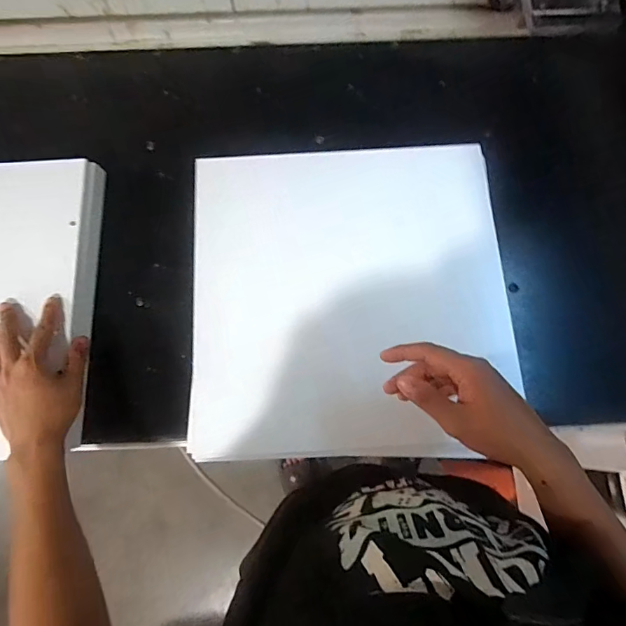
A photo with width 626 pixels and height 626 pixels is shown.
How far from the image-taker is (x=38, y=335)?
1.644ft

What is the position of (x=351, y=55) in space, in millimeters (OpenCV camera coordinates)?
(59, -391, 670)

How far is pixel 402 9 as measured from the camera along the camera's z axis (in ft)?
3.234

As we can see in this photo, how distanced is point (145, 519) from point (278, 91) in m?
1.317

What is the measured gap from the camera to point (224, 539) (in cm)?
141.1

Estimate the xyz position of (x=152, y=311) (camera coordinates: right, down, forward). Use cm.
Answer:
(-21.4, -0.2, 59.0)

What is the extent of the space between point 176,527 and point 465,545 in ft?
4.382

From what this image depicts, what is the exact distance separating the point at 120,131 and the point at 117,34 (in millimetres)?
543

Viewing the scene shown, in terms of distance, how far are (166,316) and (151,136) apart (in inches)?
11.21

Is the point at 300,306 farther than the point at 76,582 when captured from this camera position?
Yes

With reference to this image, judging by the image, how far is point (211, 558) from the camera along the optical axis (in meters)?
1.393

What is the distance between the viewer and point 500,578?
27.2 centimetres

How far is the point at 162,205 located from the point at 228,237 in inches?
5.64

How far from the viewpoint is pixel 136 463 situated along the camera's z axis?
1.429 meters

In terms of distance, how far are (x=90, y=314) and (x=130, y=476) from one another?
1.039 m

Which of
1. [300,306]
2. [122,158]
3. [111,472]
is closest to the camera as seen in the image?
[300,306]

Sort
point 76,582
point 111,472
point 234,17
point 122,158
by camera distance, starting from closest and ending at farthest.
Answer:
1. point 76,582
2. point 122,158
3. point 234,17
4. point 111,472

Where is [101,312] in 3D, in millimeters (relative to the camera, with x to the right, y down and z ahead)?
(-280, 0, 583)

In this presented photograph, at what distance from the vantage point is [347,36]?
105.3 centimetres

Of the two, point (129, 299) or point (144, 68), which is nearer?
point (129, 299)

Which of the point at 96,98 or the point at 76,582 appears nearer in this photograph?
the point at 76,582

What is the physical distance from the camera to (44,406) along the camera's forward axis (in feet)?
1.548

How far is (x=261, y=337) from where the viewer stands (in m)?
0.546
